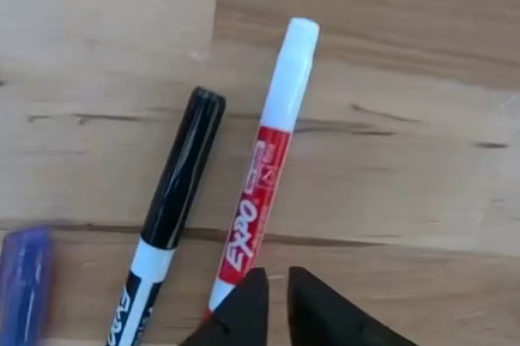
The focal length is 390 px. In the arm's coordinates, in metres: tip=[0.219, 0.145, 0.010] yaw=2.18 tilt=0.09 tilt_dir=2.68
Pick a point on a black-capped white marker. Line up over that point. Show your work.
Black-capped white marker: at (189, 153)
Where the gripper would land: (269, 252)
Error right in the picture ≈ -0.024 m
Error up in the picture ≈ 0.034 m
Picture right, in the arm's axes = (cos(yaw), sin(yaw)) = (cos(2.18), sin(2.18)) = (-0.572, 0.820)
Picture up, in the arm's axes = (-sin(yaw), cos(yaw)) = (-0.820, -0.572)
Move = error right × picture right + error up × picture up = -0.024 × (-0.572, 0.820) + 0.034 × (-0.820, -0.572) = (-0.014, -0.039) m
Target = tip + move = (0.219, 0.145) + (-0.014, -0.039) = (0.205, 0.106) m
Distance to move = √((-0.014)² + (-0.039)²) = 0.041 m
Lined up before the move (within 0.02 m)? 0.041 ≥ 0.02, so no
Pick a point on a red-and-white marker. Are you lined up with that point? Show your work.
Red-and-white marker: at (301, 37)
Where the gripper would land: (269, 252)
Error right in the picture ≈ 0.007 m
Error up in the picture ≈ 0.064 m
Picture right, in the arm's axes = (cos(yaw), sin(yaw)) = (cos(2.18), sin(2.18)) = (-0.572, 0.820)
Picture up, in the arm's axes = (-sin(yaw), cos(yaw)) = (-0.820, -0.572)
Move = error right × picture right + error up × picture up = 0.007 × (-0.572, 0.820) + 0.064 × (-0.820, -0.572) = (-0.056, -0.031) m
Target = tip + move = (0.219, 0.145) + (-0.056, -0.031) = (0.163, 0.114) m
Distance to move = √((-0.056)² + (-0.031)²) = 0.064 m
Lined up (within 0.02 m)? 0.064 ≥ 0.02, so no
